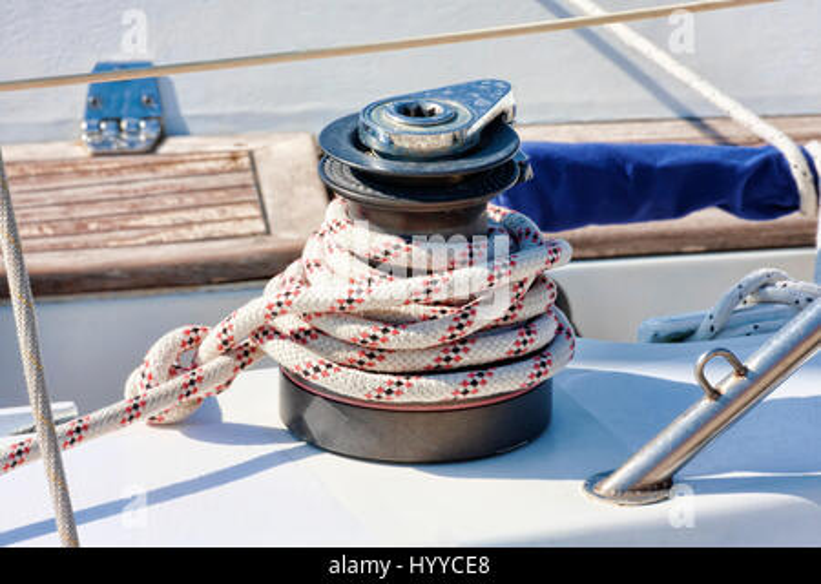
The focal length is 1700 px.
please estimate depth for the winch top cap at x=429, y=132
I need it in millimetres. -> 854 mm
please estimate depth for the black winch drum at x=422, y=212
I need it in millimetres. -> 864 mm
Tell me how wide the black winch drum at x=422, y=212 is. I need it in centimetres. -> 16.0 cm
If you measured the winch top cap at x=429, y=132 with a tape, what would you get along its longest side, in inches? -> 3.9 in
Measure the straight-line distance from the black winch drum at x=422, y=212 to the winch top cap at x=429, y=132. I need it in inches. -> 1.6 in
